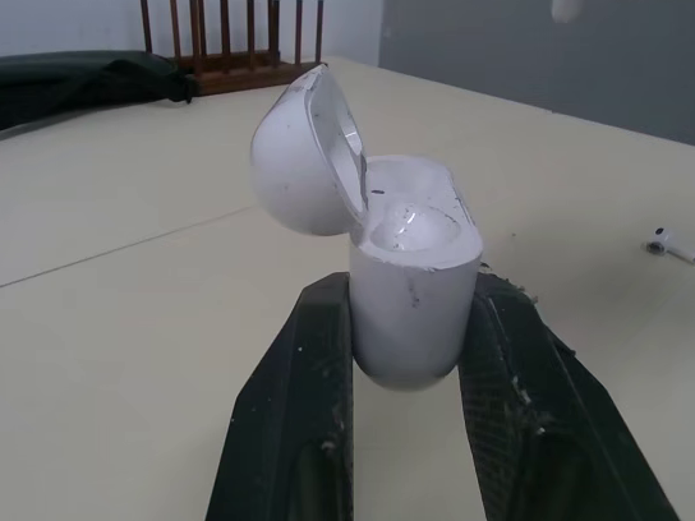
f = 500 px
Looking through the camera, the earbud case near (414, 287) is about 7.3cm away.
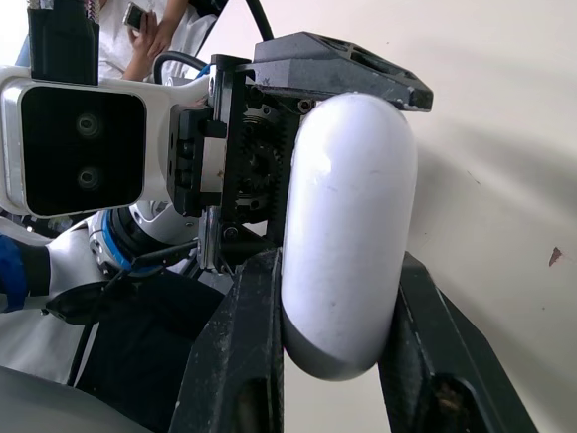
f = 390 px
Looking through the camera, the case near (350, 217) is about 6.3cm away.
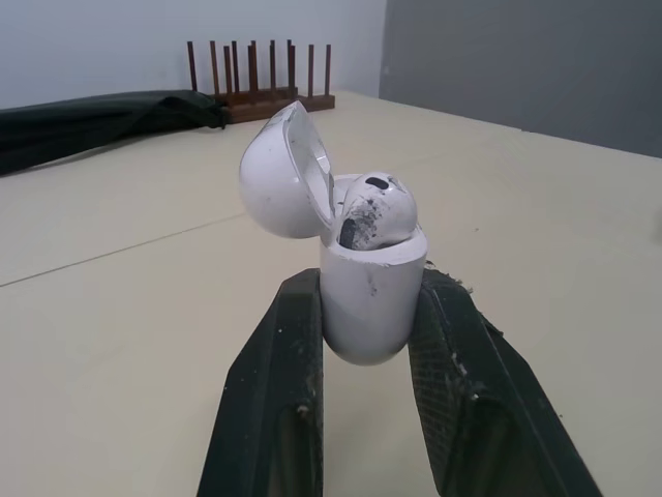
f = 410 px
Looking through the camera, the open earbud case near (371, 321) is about 7.6cm away.
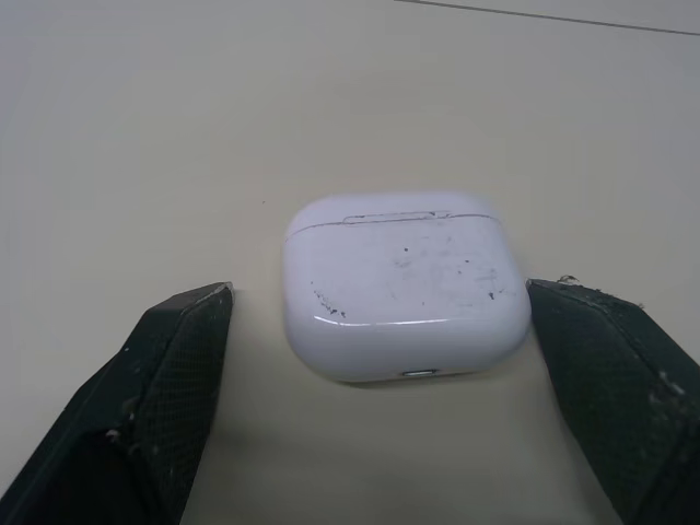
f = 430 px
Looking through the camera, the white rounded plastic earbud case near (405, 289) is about 8.6cm away.
